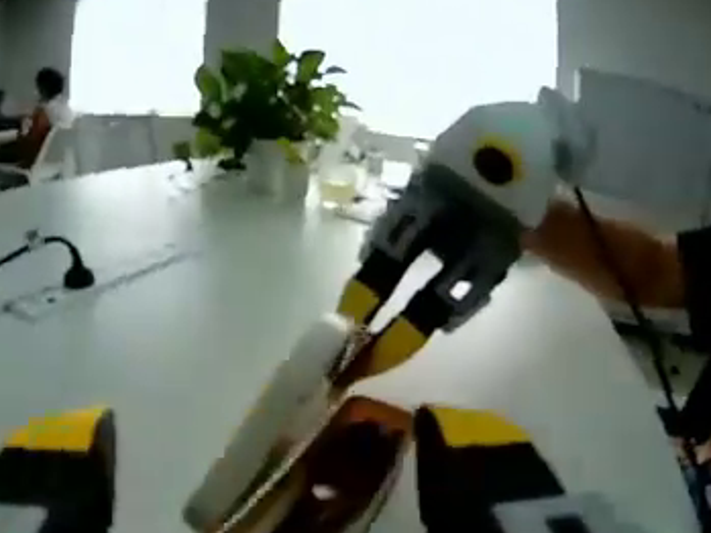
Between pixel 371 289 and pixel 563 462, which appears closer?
pixel 371 289

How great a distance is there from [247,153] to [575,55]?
2203 millimetres

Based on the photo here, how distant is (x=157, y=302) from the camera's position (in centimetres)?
40.4

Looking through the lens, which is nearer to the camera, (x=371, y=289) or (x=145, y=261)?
(x=371, y=289)

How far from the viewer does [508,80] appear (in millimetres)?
2272

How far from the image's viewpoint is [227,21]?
8.422 ft

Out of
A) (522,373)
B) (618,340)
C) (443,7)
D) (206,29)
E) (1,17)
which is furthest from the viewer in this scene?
(1,17)

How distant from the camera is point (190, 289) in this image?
0.444 metres

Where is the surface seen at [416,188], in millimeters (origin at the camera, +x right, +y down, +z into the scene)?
(38, -46, 253)

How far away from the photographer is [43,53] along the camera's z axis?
126.20 inches

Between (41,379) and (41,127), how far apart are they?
2.555 metres

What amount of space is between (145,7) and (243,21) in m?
1.109

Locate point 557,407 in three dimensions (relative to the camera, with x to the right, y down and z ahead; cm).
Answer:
(17.7, 12.2, 32.2)

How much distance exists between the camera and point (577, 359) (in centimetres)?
40.8

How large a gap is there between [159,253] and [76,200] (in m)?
0.376

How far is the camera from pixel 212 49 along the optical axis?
266.5 cm

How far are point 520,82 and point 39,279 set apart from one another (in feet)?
8.419

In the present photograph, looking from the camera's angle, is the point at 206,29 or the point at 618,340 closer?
the point at 618,340

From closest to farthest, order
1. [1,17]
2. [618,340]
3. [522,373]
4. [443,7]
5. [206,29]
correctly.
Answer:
[522,373] < [618,340] < [443,7] < [206,29] < [1,17]

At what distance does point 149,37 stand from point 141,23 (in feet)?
0.596

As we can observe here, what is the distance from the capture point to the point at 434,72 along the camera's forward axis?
93.39 inches

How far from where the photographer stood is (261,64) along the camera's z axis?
88.8cm

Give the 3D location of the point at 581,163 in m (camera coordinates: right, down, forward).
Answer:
(0.135, -0.055, 0.220)
